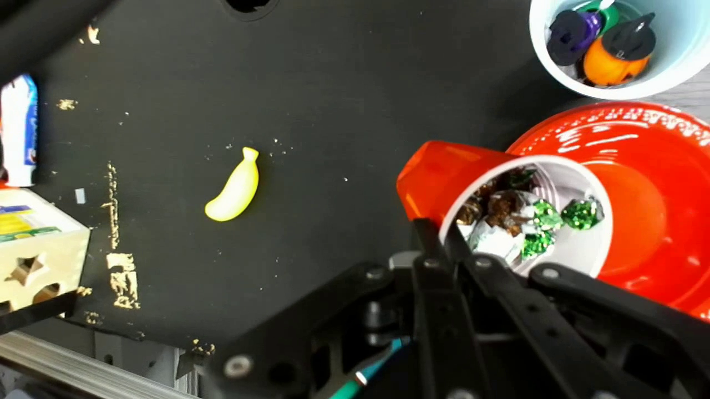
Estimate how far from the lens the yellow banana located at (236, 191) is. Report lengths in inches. 17.2 inches
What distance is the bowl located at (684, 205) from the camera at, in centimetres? 30.7 centimetres
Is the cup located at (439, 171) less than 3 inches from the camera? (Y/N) N
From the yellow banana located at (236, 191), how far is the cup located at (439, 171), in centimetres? 29.7 centimetres
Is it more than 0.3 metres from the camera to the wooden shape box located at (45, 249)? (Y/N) Y
